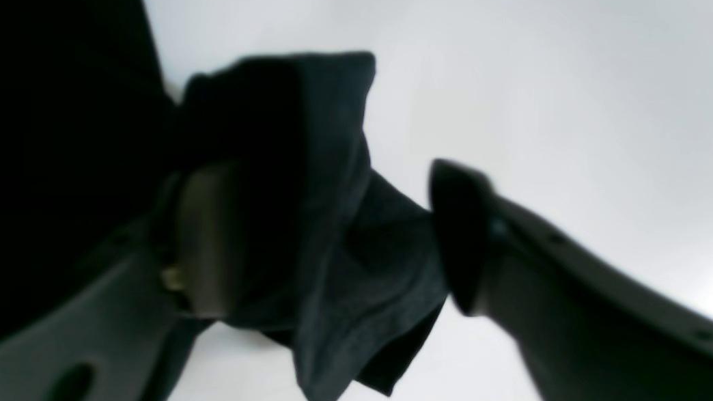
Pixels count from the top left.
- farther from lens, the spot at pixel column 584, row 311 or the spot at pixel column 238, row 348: spot at pixel column 238, row 348
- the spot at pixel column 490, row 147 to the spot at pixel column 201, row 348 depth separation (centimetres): 4
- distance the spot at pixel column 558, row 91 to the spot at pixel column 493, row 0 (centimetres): 7
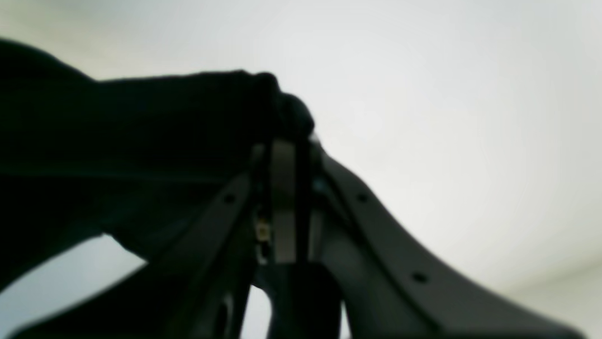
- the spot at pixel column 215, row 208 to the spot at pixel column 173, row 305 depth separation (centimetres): 3
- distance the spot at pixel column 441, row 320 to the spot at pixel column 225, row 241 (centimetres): 4
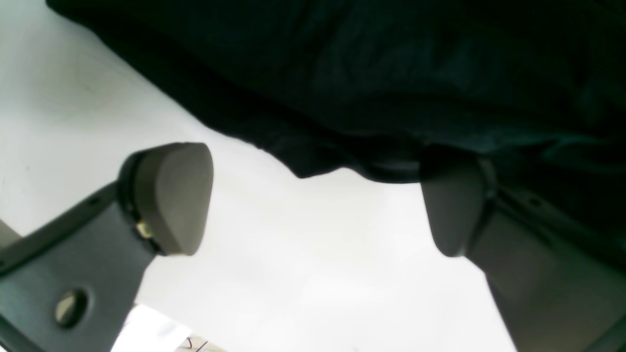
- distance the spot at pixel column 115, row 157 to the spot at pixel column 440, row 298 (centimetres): 21
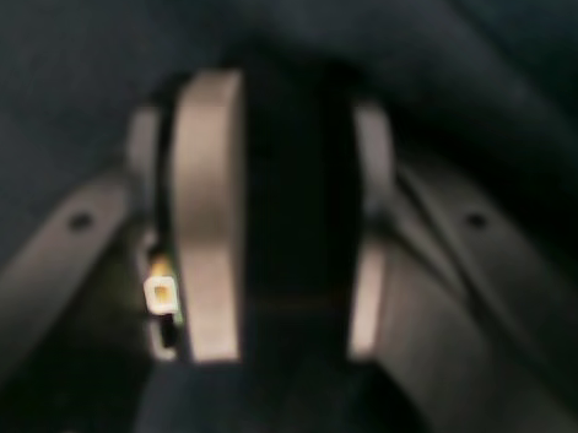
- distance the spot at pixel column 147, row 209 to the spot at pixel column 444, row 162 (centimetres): 4
